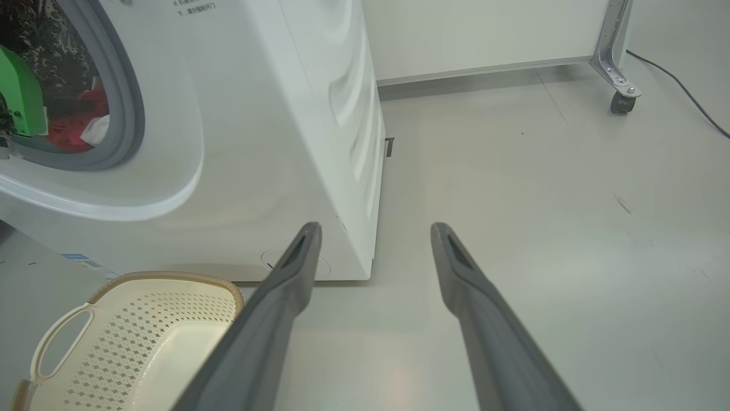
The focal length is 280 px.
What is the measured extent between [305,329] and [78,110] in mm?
440

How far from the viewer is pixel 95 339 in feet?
1.31

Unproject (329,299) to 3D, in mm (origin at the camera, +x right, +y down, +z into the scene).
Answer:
(-53, 131, 484)

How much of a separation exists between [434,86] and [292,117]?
0.77 m

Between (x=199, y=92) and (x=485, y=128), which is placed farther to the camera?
(x=485, y=128)

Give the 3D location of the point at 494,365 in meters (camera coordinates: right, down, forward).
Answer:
(0.029, 0.031, 0.060)

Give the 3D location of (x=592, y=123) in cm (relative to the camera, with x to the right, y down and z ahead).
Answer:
(53.6, -23.2, 62.2)

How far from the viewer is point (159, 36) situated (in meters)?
0.21

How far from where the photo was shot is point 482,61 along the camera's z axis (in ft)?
2.36

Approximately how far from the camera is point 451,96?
81.0 cm

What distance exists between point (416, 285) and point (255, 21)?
0.41 m

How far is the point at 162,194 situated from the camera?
0.35 metres

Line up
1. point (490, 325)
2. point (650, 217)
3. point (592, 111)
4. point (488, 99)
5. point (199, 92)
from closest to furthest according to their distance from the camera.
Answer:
point (490, 325) → point (199, 92) → point (650, 217) → point (592, 111) → point (488, 99)

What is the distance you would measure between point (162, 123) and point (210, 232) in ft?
0.50

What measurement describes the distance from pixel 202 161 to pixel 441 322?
0.38 metres

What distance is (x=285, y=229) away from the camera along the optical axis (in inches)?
14.32

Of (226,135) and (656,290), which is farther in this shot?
(656,290)

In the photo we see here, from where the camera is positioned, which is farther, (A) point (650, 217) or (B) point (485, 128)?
(B) point (485, 128)

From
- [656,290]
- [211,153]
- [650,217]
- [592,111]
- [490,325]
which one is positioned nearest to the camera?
[490,325]

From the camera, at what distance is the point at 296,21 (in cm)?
23.4

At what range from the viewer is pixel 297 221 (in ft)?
1.14

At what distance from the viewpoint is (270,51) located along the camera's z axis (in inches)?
7.88

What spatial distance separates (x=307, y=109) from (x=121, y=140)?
0.21 meters
